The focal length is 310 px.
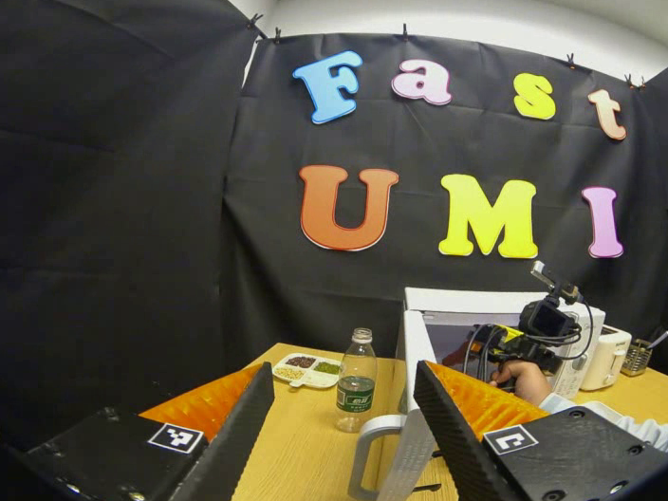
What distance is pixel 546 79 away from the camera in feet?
2.747

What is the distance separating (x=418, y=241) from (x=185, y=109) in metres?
0.859

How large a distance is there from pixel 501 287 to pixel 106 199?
45.82 inches

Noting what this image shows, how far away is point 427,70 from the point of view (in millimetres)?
943

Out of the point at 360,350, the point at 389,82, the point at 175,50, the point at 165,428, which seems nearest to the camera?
the point at 165,428

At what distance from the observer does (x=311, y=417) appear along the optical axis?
48.2 centimetres

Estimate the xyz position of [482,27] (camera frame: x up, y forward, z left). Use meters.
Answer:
(1.205, 0.942, -0.700)

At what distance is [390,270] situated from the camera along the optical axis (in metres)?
0.918

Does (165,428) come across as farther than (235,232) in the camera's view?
No

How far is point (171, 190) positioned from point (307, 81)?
683mm

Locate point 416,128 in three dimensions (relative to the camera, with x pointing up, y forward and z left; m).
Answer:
(0.477, 0.944, -0.281)

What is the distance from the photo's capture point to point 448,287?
892 mm

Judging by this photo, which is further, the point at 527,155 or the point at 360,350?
the point at 527,155

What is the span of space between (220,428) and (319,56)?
1.311 m

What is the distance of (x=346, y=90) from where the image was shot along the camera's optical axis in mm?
979

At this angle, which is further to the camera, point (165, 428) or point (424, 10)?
point (424, 10)

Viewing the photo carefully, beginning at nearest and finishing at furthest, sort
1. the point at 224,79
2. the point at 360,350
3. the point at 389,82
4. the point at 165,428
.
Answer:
the point at 165,428, the point at 360,350, the point at 224,79, the point at 389,82

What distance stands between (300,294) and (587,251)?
0.997m

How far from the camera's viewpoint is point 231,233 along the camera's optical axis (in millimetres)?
962

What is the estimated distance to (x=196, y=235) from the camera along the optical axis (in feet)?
2.776

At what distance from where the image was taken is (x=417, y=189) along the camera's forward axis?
92.9 centimetres

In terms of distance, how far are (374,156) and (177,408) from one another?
0.981 m

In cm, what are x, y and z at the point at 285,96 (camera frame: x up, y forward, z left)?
(64.7, 98.7, 19.1)
